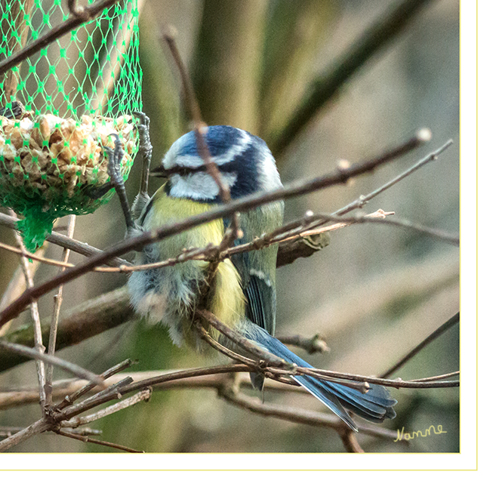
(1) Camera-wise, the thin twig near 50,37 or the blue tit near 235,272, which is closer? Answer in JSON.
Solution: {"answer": "thin twig"}
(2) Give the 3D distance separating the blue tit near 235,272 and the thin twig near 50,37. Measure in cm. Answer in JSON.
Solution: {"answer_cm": 12.8}
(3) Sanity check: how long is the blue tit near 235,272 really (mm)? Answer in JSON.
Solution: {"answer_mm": 126}
